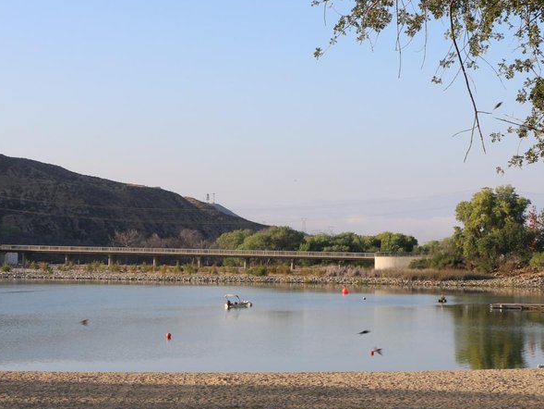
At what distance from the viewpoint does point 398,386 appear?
2208 centimetres

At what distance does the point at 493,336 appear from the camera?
42.6 meters

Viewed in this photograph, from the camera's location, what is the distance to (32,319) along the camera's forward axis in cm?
5083

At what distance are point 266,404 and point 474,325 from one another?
3211 cm

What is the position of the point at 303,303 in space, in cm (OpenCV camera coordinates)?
(226, 721, 7023)

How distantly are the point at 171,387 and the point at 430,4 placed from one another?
1162 centimetres

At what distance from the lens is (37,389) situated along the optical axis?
20.7 meters

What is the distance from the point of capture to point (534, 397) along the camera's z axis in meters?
19.8

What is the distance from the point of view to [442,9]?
13.2 metres

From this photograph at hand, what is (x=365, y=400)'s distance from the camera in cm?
1974

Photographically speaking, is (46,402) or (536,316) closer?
(46,402)

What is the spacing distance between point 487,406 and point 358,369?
12.4m

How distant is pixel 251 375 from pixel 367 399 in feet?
17.4

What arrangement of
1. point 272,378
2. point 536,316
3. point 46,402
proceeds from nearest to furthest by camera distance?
point 46,402, point 272,378, point 536,316

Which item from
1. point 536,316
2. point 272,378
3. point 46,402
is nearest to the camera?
point 46,402

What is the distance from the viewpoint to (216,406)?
1864 centimetres

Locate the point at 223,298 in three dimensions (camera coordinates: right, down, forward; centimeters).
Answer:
(-393, 750, 7724)

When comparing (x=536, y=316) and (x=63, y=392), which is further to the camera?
(x=536, y=316)

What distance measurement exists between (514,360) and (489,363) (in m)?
1.29

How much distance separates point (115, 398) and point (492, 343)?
75.9 feet

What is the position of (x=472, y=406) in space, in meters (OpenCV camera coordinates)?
(3.84, 3.88, 18.70)

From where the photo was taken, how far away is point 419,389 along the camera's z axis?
21.5 meters
